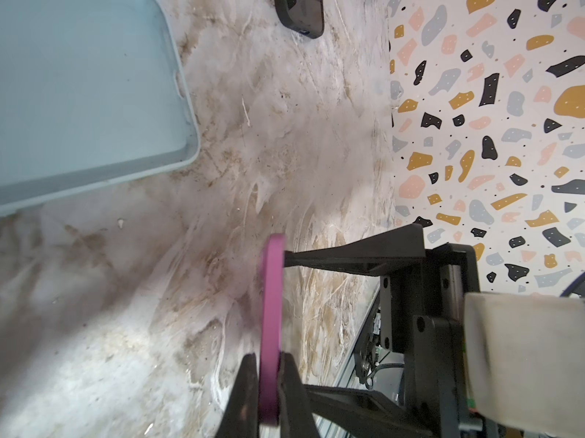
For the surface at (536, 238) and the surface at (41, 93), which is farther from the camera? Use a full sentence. In this photo, of the surface at (536, 238) and the surface at (41, 93), the more distant one is the surface at (536, 238).
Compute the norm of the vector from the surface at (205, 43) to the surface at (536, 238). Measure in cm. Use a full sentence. Measured in 3D, the distance from the surface at (205, 43) to the surface at (536, 238) is 73.6 centimeters.
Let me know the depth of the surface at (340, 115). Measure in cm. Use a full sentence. The distance from the camera to the surface at (340, 115) is 32.6 centimeters.
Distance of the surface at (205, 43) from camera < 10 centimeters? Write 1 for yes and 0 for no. 0
